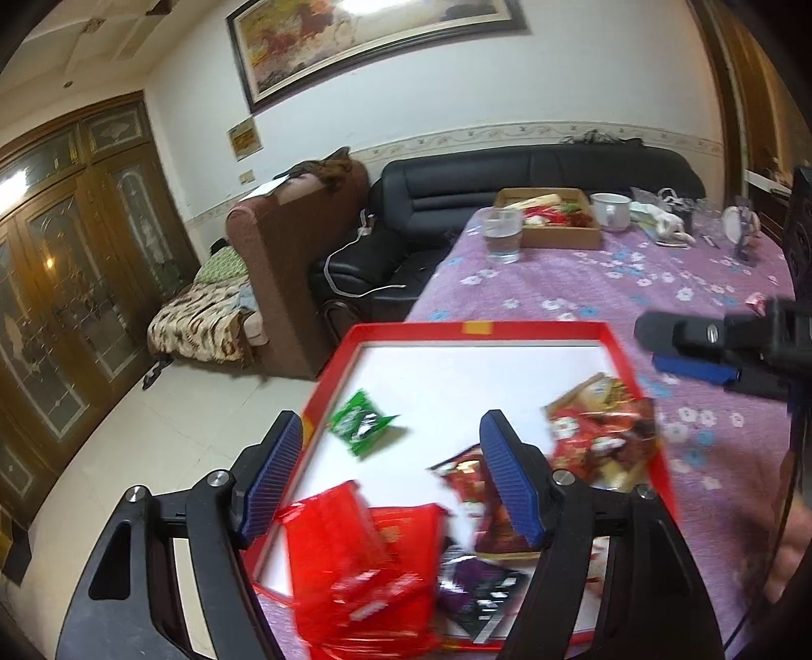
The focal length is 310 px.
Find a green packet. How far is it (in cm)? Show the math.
Position in the image: (360, 421)
Edges: (341, 441), (375, 405)
Apparent size = sqrt((375 - 341)**2 + (441 - 405)**2) = 50 px
True size ~ 3.9 cm
Distance from the camera = focal length * true size / apparent size = 310 * 3.9 / 50 = 24.2 cm
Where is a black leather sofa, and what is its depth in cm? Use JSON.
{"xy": [495, 173], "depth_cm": 134.2}
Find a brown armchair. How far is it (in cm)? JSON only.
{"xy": [284, 253], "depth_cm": 123.5}
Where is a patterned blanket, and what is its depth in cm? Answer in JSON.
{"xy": [198, 319], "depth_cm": 167.3}
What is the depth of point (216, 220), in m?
2.487
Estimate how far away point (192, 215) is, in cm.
257.5
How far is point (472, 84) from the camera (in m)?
1.277
